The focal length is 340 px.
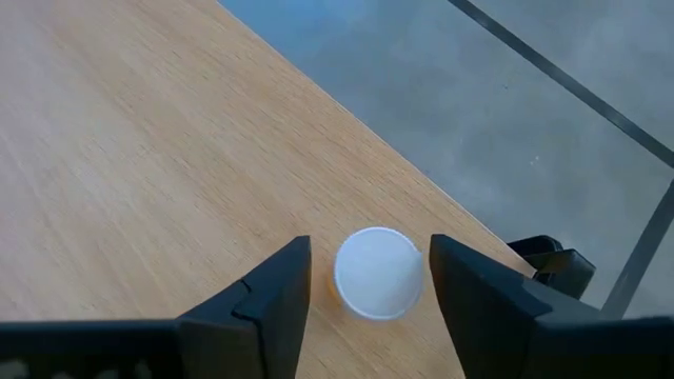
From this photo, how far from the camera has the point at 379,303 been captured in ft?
0.304

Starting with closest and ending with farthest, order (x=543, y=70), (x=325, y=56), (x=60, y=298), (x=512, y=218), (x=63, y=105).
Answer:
(x=60, y=298)
(x=63, y=105)
(x=512, y=218)
(x=325, y=56)
(x=543, y=70)

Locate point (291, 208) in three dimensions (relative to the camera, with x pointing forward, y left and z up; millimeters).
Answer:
(162, 25, -9)

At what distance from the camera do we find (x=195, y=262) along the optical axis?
15.0 centimetres

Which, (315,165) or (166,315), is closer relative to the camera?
(166,315)

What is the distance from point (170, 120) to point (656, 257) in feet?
4.442

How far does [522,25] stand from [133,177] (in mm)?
1499

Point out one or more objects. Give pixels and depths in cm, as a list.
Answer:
- white cap (378, 273): 9.6 cm

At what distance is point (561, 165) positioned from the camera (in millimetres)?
1101

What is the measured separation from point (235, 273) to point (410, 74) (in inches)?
43.45

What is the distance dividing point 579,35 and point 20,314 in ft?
5.551

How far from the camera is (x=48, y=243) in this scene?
14.4cm

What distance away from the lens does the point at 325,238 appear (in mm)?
159

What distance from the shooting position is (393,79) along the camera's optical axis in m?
1.119

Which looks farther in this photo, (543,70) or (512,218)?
(543,70)

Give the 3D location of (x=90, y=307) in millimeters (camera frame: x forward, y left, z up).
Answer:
(139, 105, -48)

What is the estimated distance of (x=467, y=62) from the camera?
3.849 ft

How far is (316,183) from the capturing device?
167 millimetres
